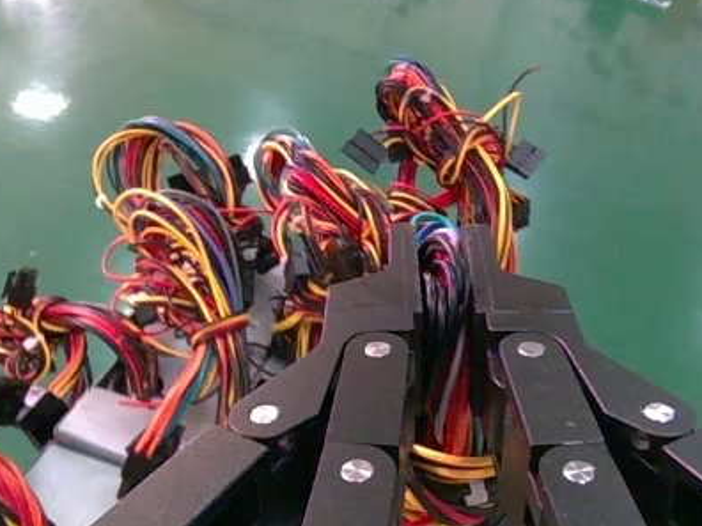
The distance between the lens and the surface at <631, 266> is 226.2 cm.
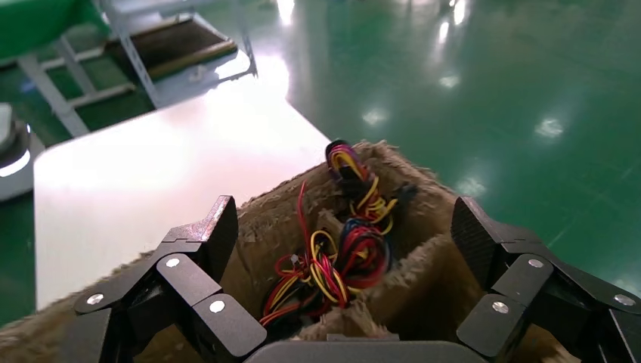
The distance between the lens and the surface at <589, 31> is 222.4 cm.
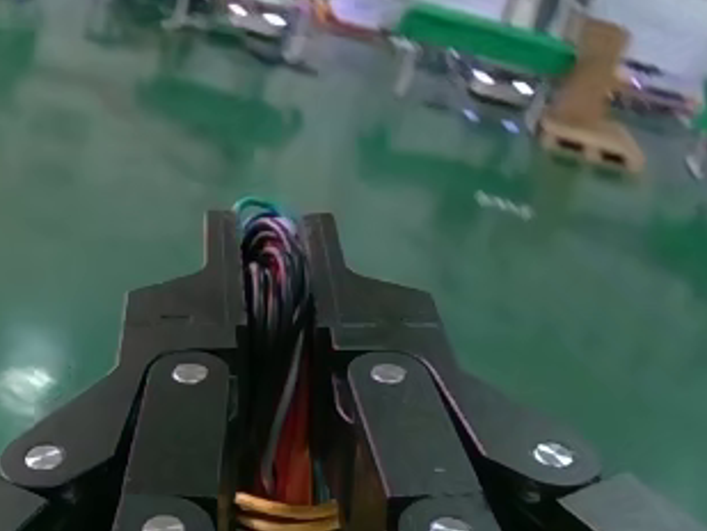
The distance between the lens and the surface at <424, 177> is 460.2 cm.
